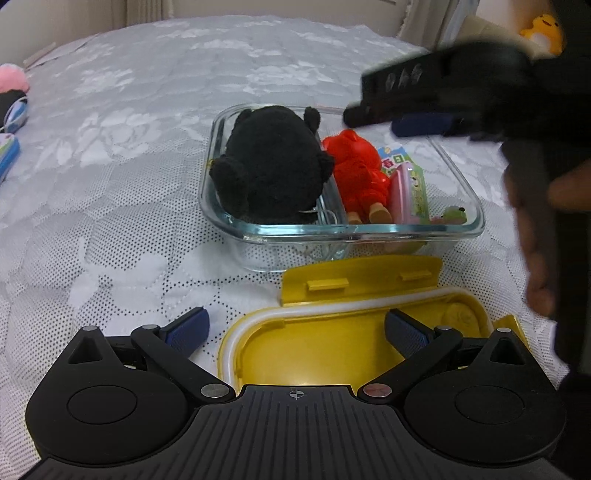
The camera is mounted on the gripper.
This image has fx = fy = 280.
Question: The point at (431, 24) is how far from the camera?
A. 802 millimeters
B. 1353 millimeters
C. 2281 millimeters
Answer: B

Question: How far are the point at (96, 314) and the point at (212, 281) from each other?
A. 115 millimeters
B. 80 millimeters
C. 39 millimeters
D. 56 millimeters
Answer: B

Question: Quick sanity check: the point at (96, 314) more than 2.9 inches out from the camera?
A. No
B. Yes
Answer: B

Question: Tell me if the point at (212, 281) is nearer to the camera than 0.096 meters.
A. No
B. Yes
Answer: A

